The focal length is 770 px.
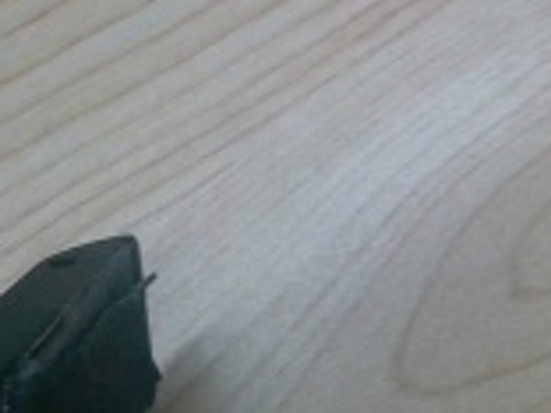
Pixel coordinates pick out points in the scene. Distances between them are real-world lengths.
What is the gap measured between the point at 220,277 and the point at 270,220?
0.45 inches

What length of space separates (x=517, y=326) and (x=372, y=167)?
0.110ft

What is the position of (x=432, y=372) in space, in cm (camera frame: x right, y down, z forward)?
(2.1, 2.2, 10.1)

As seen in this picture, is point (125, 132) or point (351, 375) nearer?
point (351, 375)

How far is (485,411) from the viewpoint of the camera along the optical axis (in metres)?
0.097

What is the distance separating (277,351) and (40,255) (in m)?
0.039

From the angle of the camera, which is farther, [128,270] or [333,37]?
[333,37]

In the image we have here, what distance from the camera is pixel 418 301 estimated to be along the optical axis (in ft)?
0.350

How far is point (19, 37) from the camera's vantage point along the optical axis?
14.3cm

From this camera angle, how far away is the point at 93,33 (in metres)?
0.141

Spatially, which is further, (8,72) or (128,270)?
(8,72)

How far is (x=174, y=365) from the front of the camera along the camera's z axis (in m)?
0.106

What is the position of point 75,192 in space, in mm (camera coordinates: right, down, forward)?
(-30, -2, 124)

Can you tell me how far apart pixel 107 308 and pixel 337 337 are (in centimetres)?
3.6

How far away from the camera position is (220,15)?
5.51 inches

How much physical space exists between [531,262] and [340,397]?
34 millimetres

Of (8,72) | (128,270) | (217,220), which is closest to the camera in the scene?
(128,270)

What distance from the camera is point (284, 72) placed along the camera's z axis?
132 mm

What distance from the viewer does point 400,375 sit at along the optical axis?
3.98 inches

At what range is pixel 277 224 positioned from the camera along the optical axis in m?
0.116

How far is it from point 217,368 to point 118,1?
0.238ft

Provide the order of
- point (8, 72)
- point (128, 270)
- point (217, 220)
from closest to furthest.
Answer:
1. point (128, 270)
2. point (217, 220)
3. point (8, 72)

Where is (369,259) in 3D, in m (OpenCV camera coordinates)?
(0.014, 0.008, 0.111)
